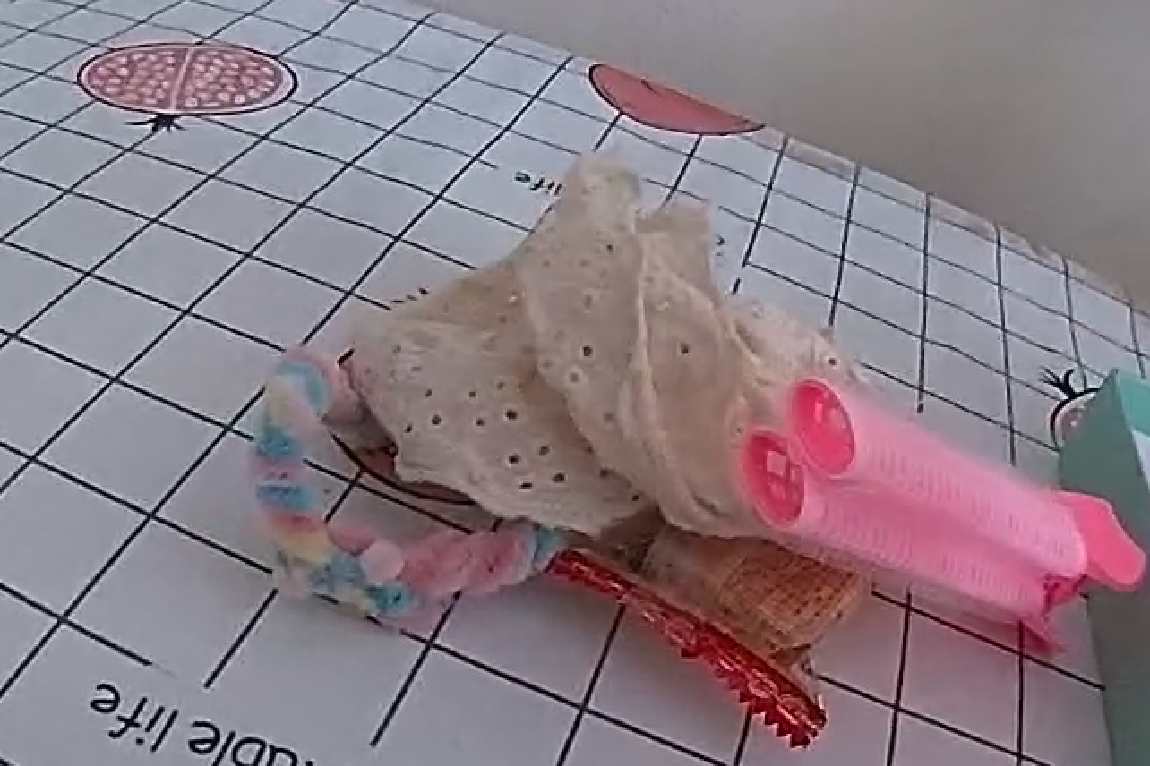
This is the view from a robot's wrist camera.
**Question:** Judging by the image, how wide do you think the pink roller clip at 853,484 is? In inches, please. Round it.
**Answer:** around 1 inch

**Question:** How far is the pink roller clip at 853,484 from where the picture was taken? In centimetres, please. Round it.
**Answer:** around 16 centimetres

